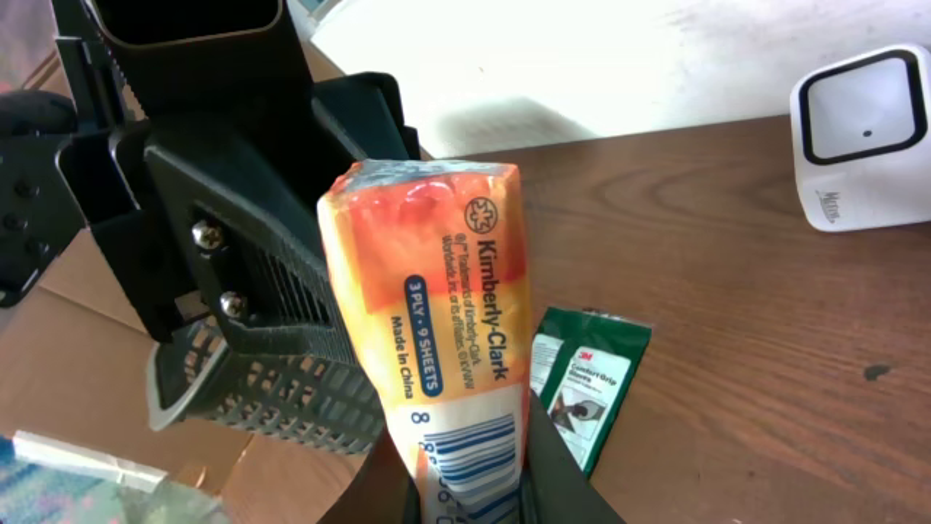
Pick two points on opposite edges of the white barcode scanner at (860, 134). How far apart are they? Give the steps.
True span ≈ 13.7 cm
Edge pixels: (860, 56), (860, 227)
Apparent span = 227 - 56 = 171 px
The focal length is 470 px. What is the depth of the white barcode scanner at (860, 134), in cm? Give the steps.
Distance from the camera = focal length * true span / apparent span = 470 * 13.7 / 171 = 37.7 cm
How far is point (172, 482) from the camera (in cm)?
85.6
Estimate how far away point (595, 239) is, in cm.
59.4
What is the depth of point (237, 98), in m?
0.135
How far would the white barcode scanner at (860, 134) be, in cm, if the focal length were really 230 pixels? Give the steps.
Distance from the camera = focal length * true span / apparent span = 230 * 13.7 / 171 = 18.4 cm
